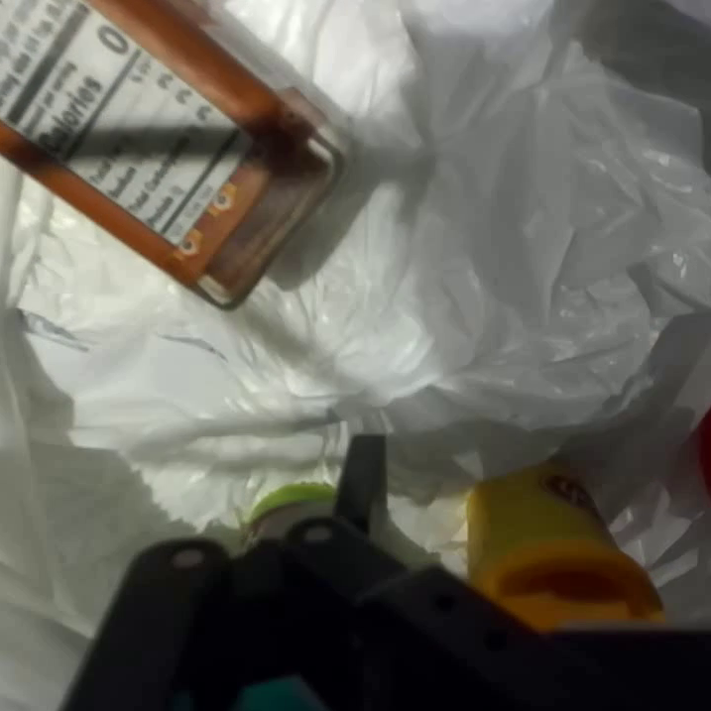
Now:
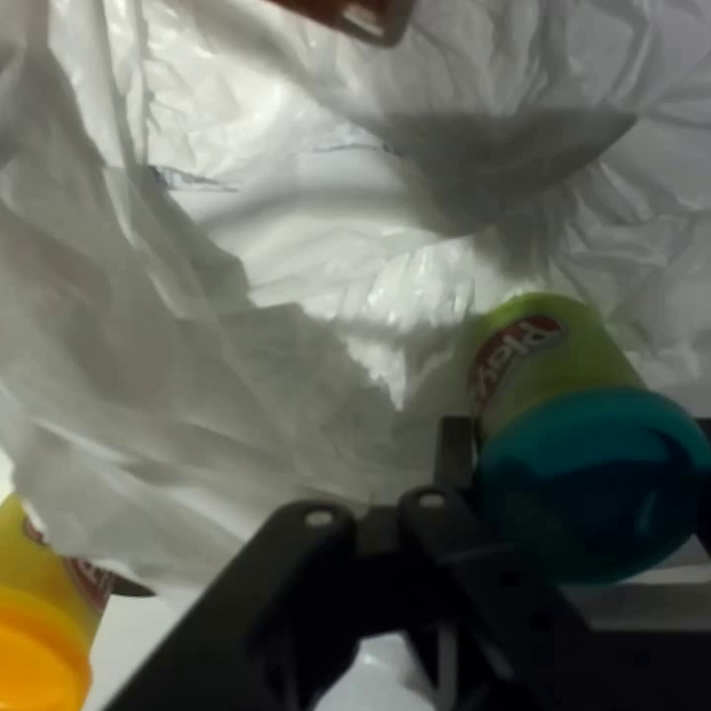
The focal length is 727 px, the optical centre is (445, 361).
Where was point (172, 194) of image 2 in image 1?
[28, 336]
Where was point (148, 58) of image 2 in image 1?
[46, 232]
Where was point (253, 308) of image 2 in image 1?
[69, 444]
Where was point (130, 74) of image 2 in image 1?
[25, 241]
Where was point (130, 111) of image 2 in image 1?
[15, 266]
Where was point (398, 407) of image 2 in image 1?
hidden
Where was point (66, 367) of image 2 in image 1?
out of view
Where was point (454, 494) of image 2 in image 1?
on the gripper
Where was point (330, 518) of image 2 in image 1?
on the gripper
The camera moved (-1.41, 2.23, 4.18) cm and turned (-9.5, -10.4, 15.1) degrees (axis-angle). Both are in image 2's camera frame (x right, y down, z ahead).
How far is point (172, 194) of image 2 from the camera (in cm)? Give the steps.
In image 1: (28, 336)
Lens distortion: small
Without the rotation = (28, 336) rotated by (9.5, 10.4, -15.1) degrees = (177, 308)
Disparity in y = 308 − 194 = 114 px
Pixels from centre = 308 − 361 = -53 px
Depth = (focal length × move down − pixels from centre × move ahead) ÷ disparity = (727 × 2.23 − (-53) × 4.18) ÷ 114 = (1621.21 − (-221.54)) ÷ 114 = 1842.75 ÷ 114 = 16.2 cm
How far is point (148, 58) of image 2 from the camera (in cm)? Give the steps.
In image 1: (46, 232)
Lens distortion: small
Without the rotation = (46, 232) rotated by (9.5, 10.4, -15.1) degrees = (160, 208)
Disparity in y = 208 − 58 = 150 px
Pixels from centre = 208 − 361 = -153 px
Depth = (focal length × move down − pixels from centre × move ahead) ÷ disparity = (727 × 2.23 − (-153) × 4.18) ÷ 150 = (1621.21 − (-639.54)) ÷ 150 = 2260.75 ÷ 150 = 15.1 cm
